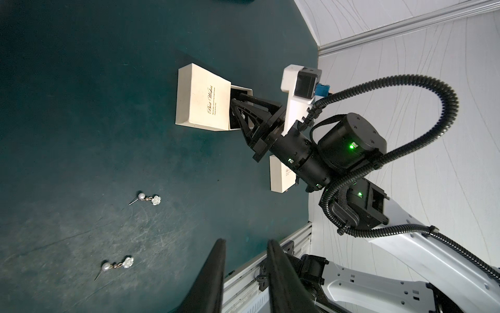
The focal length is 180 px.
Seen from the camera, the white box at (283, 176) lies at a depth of 463 mm.
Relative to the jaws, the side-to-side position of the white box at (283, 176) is 96 mm right.
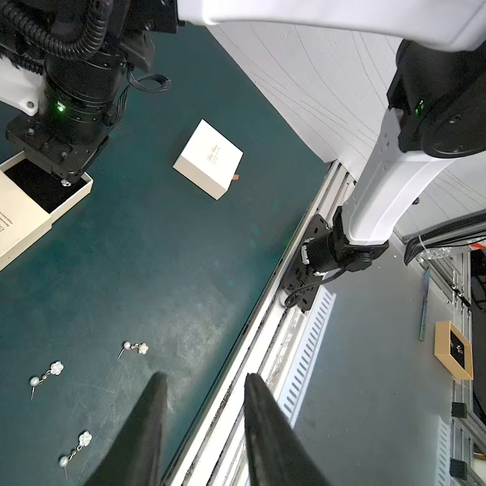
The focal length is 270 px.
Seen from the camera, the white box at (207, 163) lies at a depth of 434 mm.
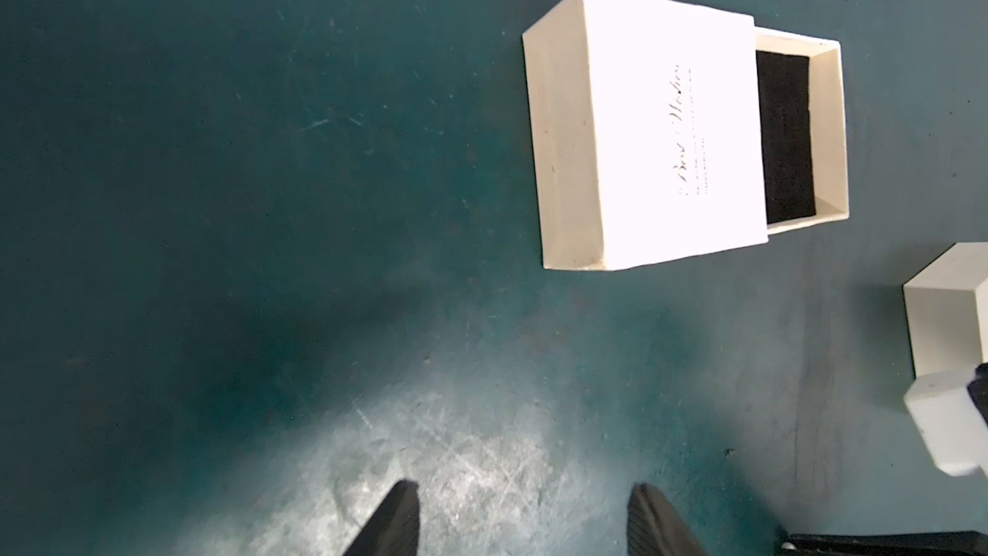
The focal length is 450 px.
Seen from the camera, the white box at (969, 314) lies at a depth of 266 mm.
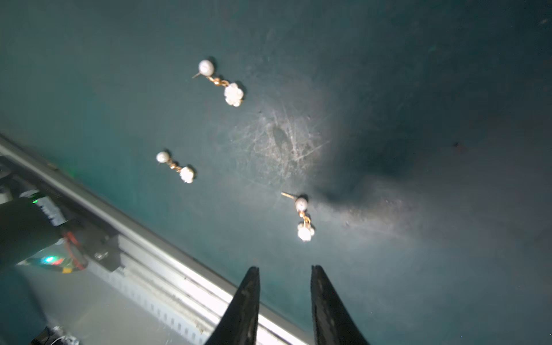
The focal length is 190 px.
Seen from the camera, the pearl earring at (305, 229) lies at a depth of 132 mm.
